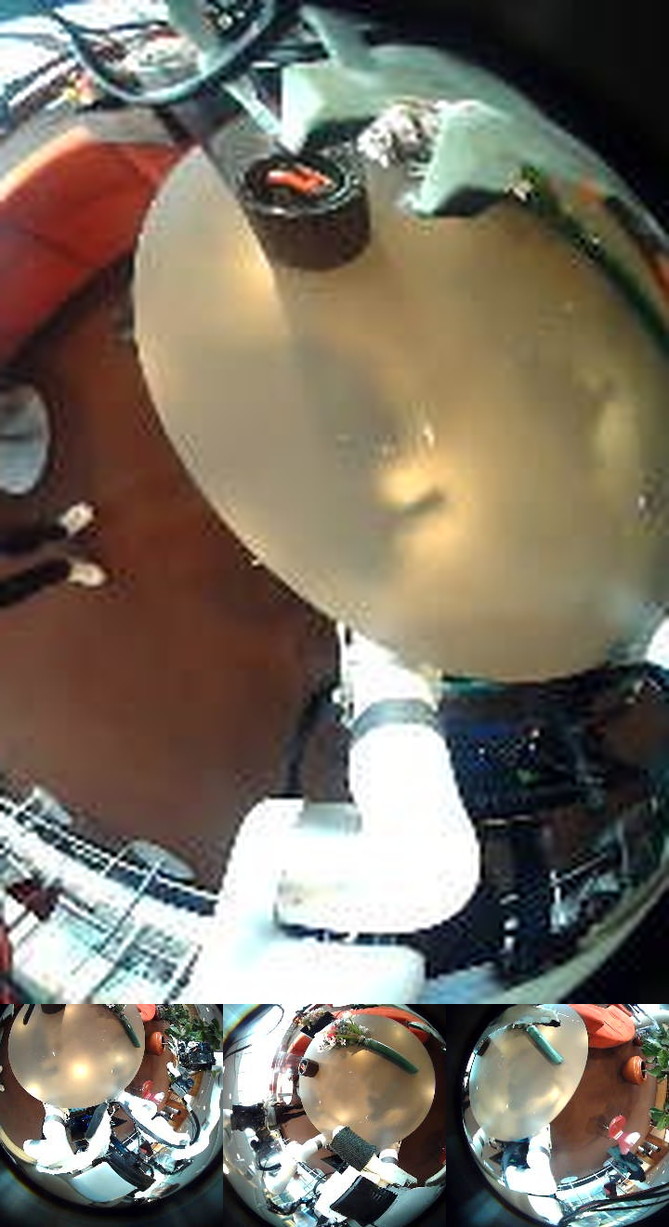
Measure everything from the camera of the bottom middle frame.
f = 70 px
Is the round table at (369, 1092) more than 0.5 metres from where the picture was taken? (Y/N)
N
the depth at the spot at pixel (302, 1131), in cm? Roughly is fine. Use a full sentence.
From the viewpoint of this photo, the spot at pixel (302, 1131) is 255 centimetres away.
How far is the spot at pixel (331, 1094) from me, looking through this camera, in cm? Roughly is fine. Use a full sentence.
Looking through the camera, the spot at pixel (331, 1094) is about 39 centimetres away.
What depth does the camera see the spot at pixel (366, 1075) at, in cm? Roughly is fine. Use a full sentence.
In camera coordinates, the spot at pixel (366, 1075) has a depth of 26 centimetres.
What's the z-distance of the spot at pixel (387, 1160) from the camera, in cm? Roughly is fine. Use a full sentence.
The spot at pixel (387, 1160) lies at roughly 22 centimetres from the camera.
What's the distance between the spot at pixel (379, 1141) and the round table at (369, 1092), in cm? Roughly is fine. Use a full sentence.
Taking depth into account, the spot at pixel (379, 1141) and the round table at (369, 1092) are 23 centimetres apart.
